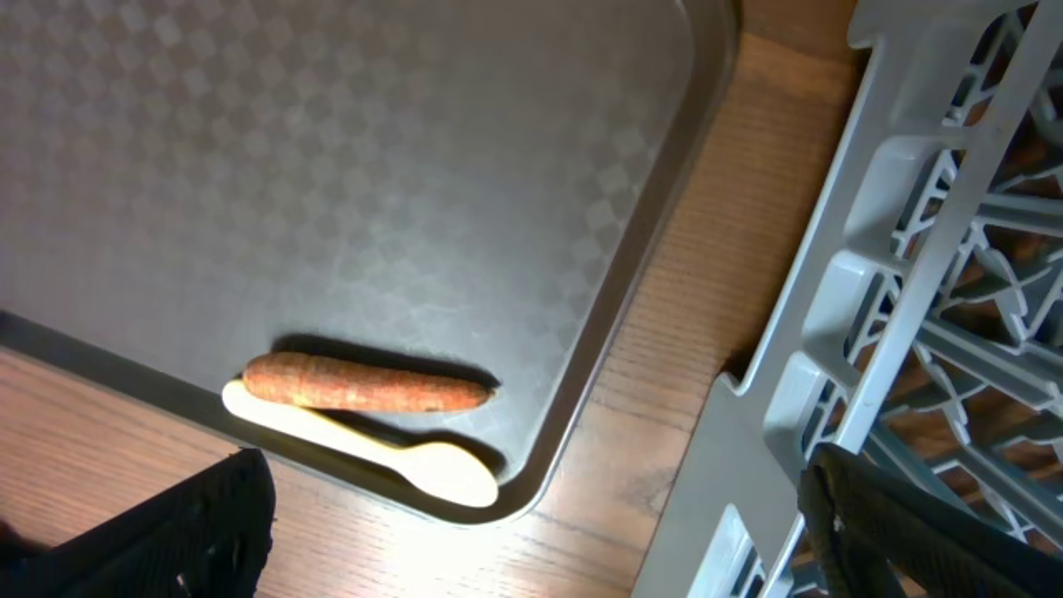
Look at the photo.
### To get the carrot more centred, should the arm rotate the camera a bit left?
yes

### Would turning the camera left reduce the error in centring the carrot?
yes

